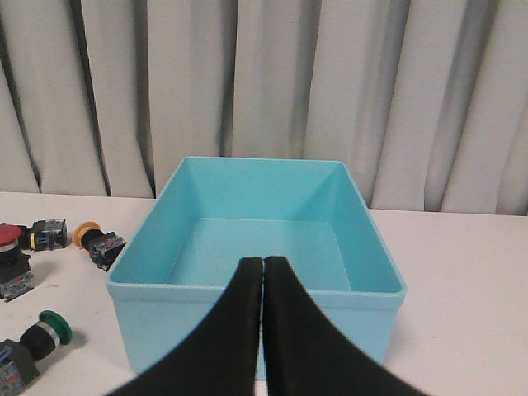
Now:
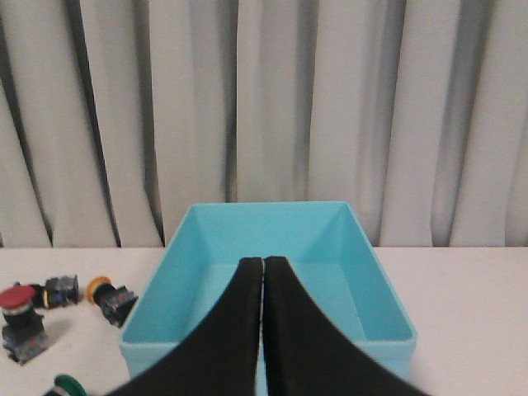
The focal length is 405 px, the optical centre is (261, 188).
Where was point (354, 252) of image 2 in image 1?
[346, 211]
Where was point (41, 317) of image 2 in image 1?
[28, 257]
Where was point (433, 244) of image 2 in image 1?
[425, 208]
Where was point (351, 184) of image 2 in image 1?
[348, 144]
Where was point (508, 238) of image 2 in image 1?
[499, 206]
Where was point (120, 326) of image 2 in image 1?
[107, 269]
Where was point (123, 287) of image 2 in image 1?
[112, 233]
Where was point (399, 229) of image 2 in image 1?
[393, 193]
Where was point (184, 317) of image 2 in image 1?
[173, 265]
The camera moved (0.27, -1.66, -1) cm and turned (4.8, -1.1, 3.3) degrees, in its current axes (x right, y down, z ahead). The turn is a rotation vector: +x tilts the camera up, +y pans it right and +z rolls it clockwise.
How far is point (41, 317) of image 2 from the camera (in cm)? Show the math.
In image 1: (28, 257)
Lens distortion: small
With the camera's turn undone = (28, 257) rotated by (-4.8, 1.1, -3.3) degrees = (39, 305)
Parallax in y = 305 − 317 = -12 px
Pixels from centre = 305 − 188 = 117 px
Depth = (focal length × move down − pixels from centre × move ahead) / parallax = (405 × (-1.66) − 117 × (-1)) / (-12) = (-672.3 − (-117)) / (-12) = -555.3 / (-12) = 46.3 cm
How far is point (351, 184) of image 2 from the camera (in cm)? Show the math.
In image 1: (348, 144)
Lens distortion: small
With the camera's turn undone = (348, 144) rotated by (-4.8, 1.1, -3.3) degrees = (354, 173)
Parallax in y = 173 − 184 = -11 px
Pixels from centre = 173 − 188 = -15 px
Depth = (focal length × move down − pixels from centre × move ahead) / parallax = (405 × (-1.66) − (-15) × (-1)) / (-11) = (-672.3 − 15) / (-11) = -687.3 / (-11) = 62.5 cm
